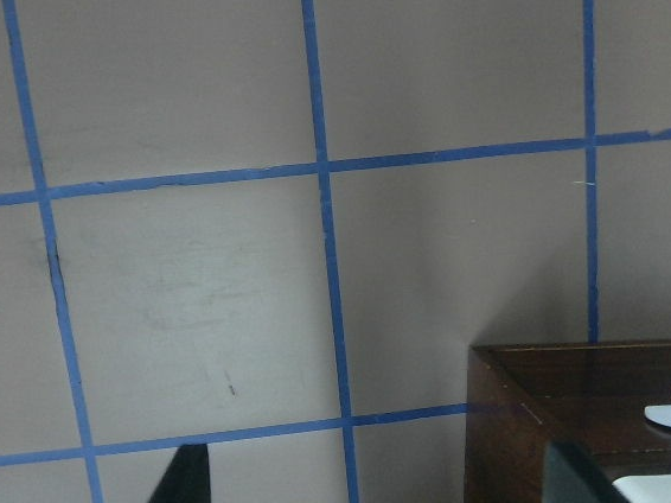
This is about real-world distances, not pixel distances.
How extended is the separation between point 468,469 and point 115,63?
48.0cm

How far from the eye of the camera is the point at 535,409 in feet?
1.244

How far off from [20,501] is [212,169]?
361 millimetres

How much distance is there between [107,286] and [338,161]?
232mm

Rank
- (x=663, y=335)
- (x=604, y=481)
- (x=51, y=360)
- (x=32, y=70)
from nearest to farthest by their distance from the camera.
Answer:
(x=604, y=481) < (x=32, y=70) < (x=51, y=360) < (x=663, y=335)

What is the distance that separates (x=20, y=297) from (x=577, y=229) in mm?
503

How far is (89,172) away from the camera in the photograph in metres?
0.467

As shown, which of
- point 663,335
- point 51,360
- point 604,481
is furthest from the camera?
point 663,335

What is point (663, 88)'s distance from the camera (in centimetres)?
48.9

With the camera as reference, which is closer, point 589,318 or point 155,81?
point 155,81

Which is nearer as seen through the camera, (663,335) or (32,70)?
(32,70)

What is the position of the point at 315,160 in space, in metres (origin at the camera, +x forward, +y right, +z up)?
(0.479, -0.017, 0.079)

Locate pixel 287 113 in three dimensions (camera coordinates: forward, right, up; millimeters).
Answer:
(471, -41, 119)

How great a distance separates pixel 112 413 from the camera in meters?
0.501

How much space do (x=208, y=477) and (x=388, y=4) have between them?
1.391ft

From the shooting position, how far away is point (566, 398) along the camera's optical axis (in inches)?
15.92

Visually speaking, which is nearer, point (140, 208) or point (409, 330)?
point (140, 208)

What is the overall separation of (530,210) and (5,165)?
45.9cm

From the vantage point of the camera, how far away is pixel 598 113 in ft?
1.603

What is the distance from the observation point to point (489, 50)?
47.4 centimetres

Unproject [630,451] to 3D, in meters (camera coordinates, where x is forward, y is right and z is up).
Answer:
(0.332, 0.179, -0.121)

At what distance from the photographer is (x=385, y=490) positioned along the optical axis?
1.742 ft

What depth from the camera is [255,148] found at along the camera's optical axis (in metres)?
0.474
